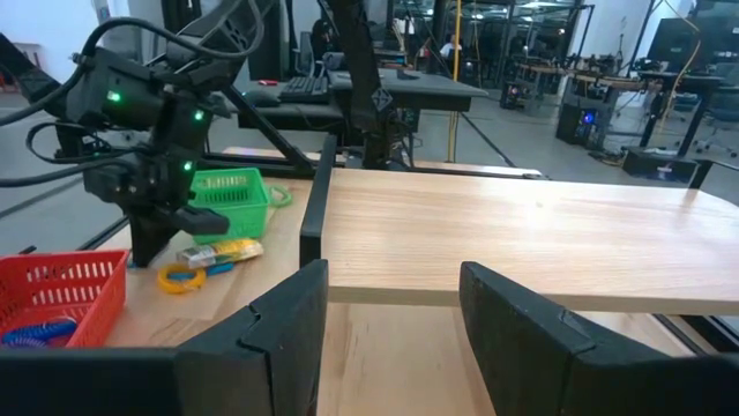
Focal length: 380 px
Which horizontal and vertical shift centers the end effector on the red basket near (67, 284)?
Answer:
The move is 31.5 centimetres to the left and 14.7 centimetres down.
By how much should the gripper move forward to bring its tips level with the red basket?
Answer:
About 22.9 centimetres along the axis.
